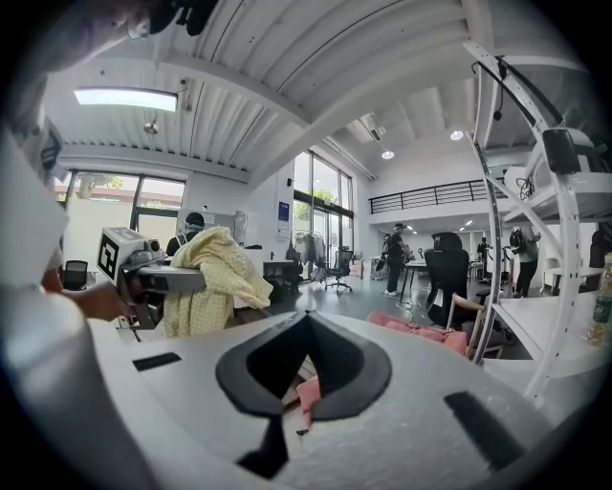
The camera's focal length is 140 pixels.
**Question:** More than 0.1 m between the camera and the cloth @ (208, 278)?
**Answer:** yes

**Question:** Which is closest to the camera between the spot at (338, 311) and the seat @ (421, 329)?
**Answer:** the seat @ (421, 329)

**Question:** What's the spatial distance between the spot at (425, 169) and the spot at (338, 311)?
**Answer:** roughly 6.79 m

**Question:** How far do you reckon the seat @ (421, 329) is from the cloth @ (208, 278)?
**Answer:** roughly 1.08 m

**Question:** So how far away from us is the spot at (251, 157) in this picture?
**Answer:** roughly 2.34 m

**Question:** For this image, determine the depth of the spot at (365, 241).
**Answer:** roughly 6.42 m

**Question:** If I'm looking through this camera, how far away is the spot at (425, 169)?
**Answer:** roughly 4.87 m

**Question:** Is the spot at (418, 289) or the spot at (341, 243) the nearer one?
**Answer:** the spot at (418, 289)

